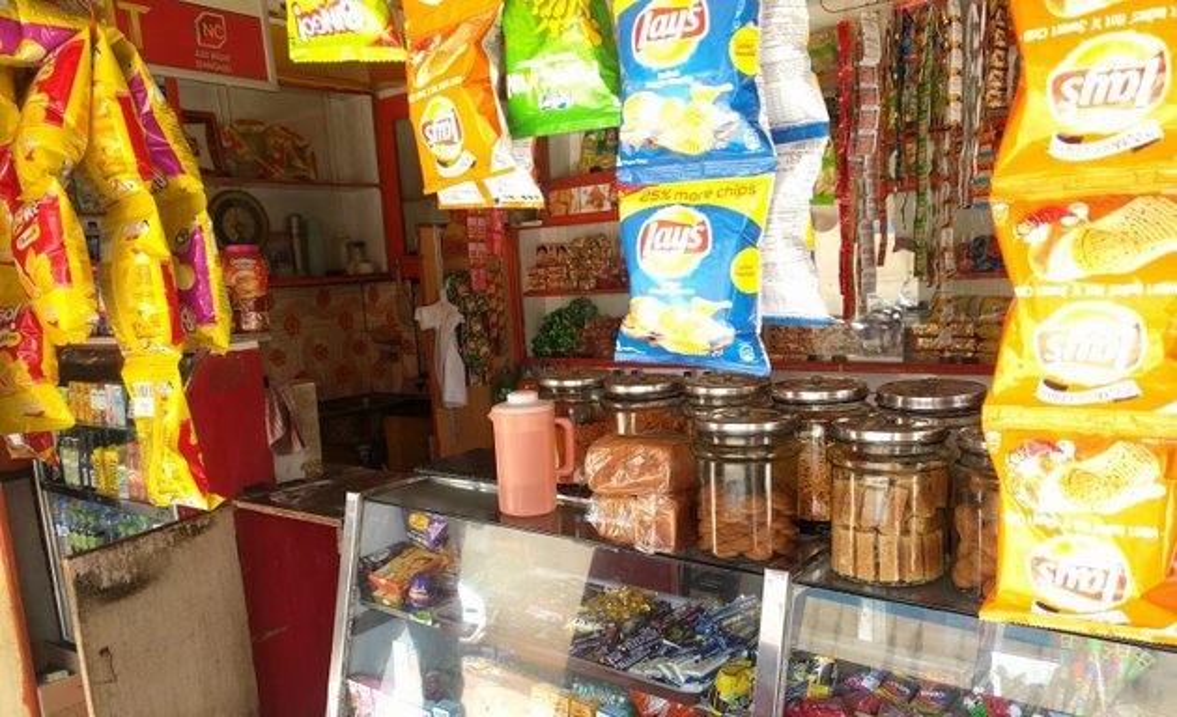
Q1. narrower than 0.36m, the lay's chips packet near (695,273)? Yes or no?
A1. Yes.

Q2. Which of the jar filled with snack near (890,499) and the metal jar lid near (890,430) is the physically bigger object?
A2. jar filled with snack

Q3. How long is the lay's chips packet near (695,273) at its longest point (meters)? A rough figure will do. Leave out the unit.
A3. 0.2

